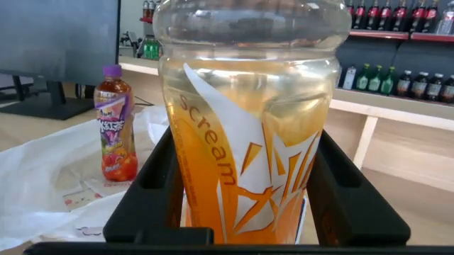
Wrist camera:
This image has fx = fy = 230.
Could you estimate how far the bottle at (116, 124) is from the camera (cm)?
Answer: roughly 40.4 cm
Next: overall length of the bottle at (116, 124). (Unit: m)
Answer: roughly 0.216 m
